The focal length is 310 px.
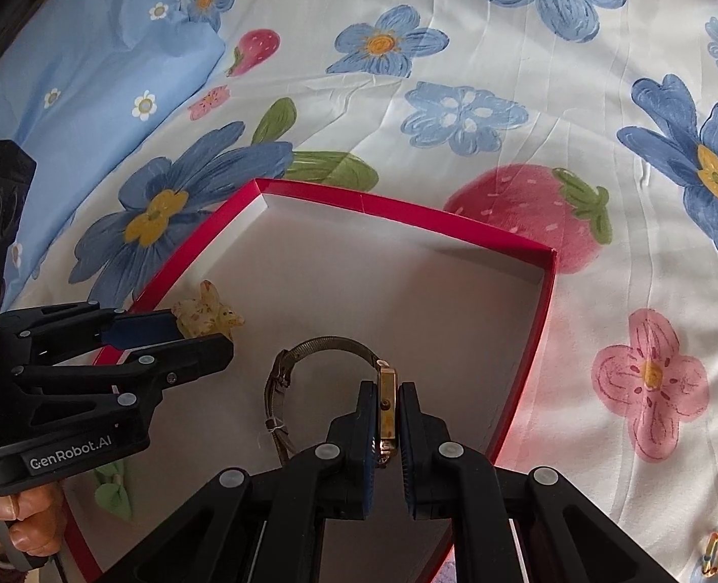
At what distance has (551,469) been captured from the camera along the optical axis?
57 mm

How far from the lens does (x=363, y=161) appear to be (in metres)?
0.247

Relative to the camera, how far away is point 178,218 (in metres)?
0.245

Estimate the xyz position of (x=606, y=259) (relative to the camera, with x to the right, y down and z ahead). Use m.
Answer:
(0.146, -0.022, 0.142)

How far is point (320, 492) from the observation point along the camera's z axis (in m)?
0.062

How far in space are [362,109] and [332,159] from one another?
0.072 meters

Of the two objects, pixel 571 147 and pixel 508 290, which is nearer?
pixel 508 290

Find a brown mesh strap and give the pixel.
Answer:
(321, 342)

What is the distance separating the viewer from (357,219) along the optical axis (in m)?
0.193

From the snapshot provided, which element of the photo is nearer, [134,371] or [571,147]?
[134,371]

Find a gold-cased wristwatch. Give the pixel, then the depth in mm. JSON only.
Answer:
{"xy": [387, 398], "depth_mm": 108}

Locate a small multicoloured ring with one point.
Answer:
[713,560]

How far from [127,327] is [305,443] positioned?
0.375 ft

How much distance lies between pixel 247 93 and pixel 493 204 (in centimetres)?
36.3

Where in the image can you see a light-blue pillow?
(73,75)

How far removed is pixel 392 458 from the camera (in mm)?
112

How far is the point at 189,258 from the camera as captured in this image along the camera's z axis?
0.641 feet

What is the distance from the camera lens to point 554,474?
56 millimetres

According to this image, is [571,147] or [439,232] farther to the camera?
[571,147]

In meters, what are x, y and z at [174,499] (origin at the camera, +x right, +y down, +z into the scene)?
(-0.099, 0.105, 0.114)

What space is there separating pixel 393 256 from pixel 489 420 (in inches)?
4.04
